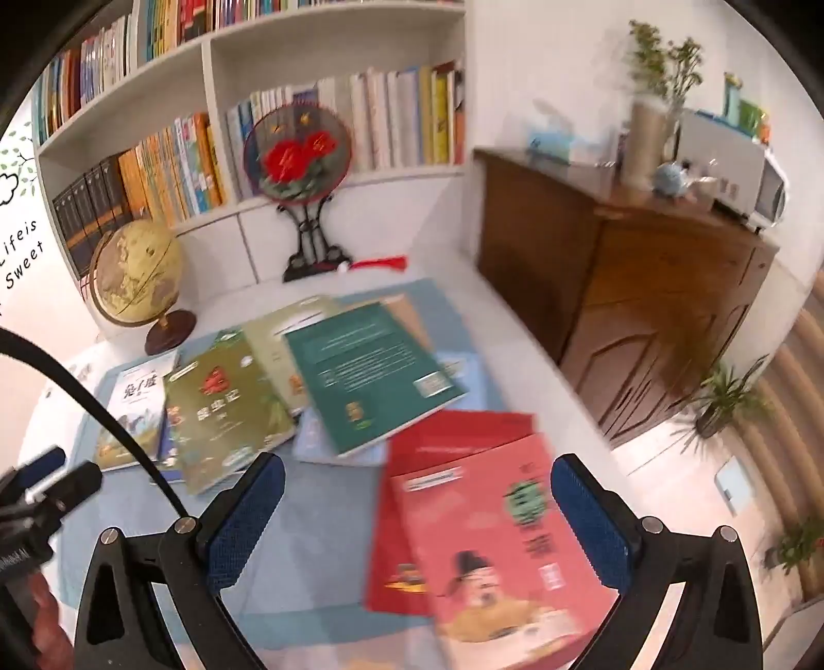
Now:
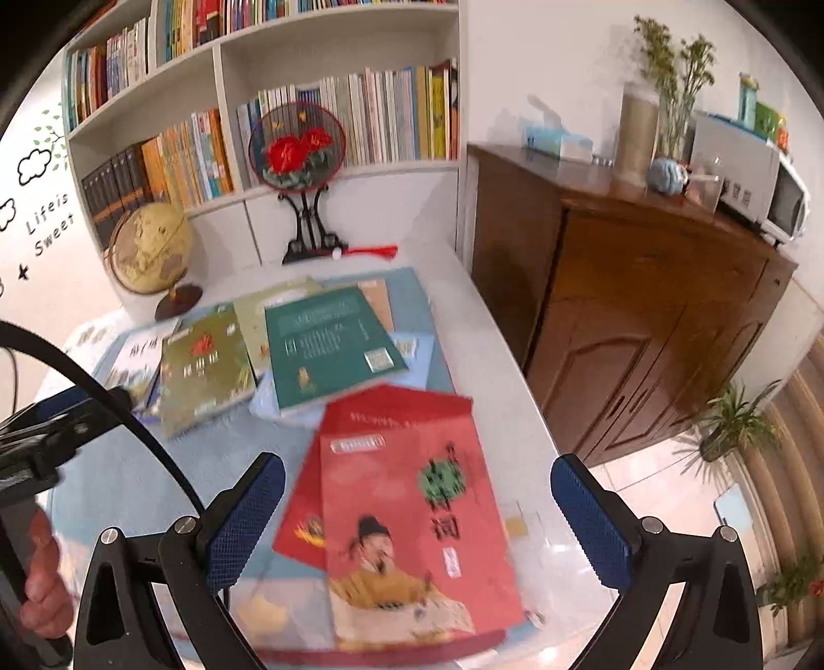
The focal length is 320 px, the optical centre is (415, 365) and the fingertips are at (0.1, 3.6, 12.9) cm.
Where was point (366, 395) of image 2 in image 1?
[428, 424]
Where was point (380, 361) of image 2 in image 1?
[432, 385]
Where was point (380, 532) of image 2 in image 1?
[480, 565]
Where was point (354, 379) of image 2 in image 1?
[409, 407]
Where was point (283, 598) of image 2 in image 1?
[387, 654]
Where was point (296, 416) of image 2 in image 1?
[356, 456]
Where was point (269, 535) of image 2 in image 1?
[355, 591]
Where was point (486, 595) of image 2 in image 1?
[586, 598]
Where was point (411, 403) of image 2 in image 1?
[476, 427]
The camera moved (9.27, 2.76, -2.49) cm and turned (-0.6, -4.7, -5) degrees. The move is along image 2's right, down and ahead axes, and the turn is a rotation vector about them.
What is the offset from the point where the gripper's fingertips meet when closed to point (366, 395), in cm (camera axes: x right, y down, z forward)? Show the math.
In image 1: (428, 424)
Lens distortion: small
With the camera's turn undone = (428, 424) rotated by (0.6, 4.7, 5) degrees = (449, 423)
Disparity in x = 449 - 366 = 83 px
Pixels from centre = 449 - 415 = 34 px
Depth = (focal length · move right - pixels from centre · move ahead) / disparity = (320 · 9.27 - 34 · (-2.49)) / 83 = (2966.4 - (-84.66)) / 83 = 3051.06 / 83 = 36.8 cm
Right of the camera = (x - centre x) · depth / focal length = (366 - 415) · 36.8 / 320 = -5.6 cm
Down from the camera = (y - centre y) · depth / focal length = (395 - 365) · 36.8 / 320 = 3.5 cm
Offset = (right, down, depth) - fingertips = (-5.6, 3.5, 36.8) - (0.1, 3.6, 12.9) = (-5.7, -0.1, 23.9) cm
Would closing now pinch that exact spot? no
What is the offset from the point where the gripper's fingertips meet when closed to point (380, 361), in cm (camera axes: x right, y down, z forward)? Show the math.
In image 1: (432, 385)
Lens distortion: small
With the camera's turn undone = (432, 385) rotated by (0.6, 4.7, 5) degrees = (457, 384)
Disparity in x = 457 - 380 = 77 px
Pixels from centre = 457 - 415 = 42 px
Depth = (focal length · move right - pixels from centre · move ahead) / disparity = (320 · 9.27 - 42 · (-2.49)) / 77 = (2966.4 - (-104.58)) / 77 = 3070.98 / 77 = 39.9 cm
Right of the camera = (x - centre x) · depth / focal length = (380 - 415) · 39.9 / 320 = -4.4 cm
Down from the camera = (y - centre y) · depth / focal length = (361 - 365) · 39.9 / 320 = -0.5 cm
Offset = (right, down, depth) - fingertips = (-4.4, -0.5, 39.9) - (0.1, 3.6, 12.9) = (-4.5, -4.1, 27.0) cm
Would closing now pinch that exact spot? no
